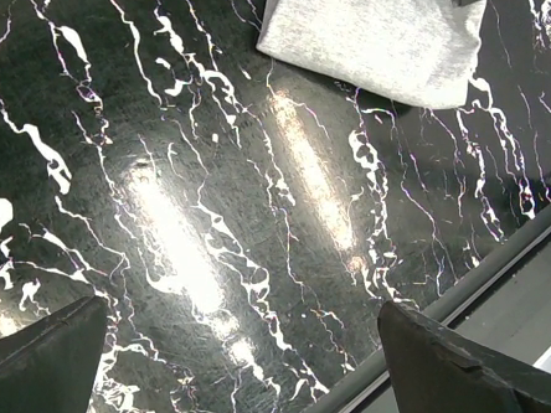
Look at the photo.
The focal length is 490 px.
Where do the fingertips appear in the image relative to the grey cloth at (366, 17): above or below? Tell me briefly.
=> In the image, the fingertips are below the grey cloth at (366, 17).
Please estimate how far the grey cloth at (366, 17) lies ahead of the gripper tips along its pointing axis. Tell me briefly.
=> Around 0.347 m forward.
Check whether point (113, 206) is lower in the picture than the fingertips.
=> No.
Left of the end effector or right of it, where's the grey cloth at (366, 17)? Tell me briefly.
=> Right, judging by the image.
